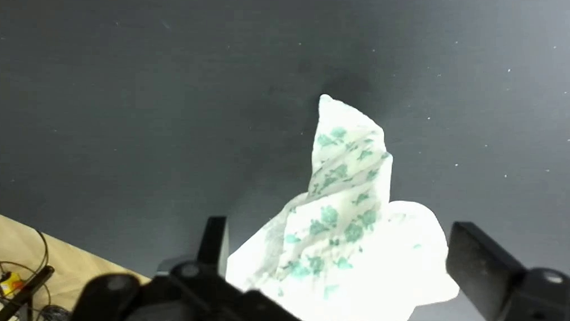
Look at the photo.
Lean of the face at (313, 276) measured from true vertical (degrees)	34
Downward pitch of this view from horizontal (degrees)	60
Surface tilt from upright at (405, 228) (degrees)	24
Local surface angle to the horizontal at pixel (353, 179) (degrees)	84
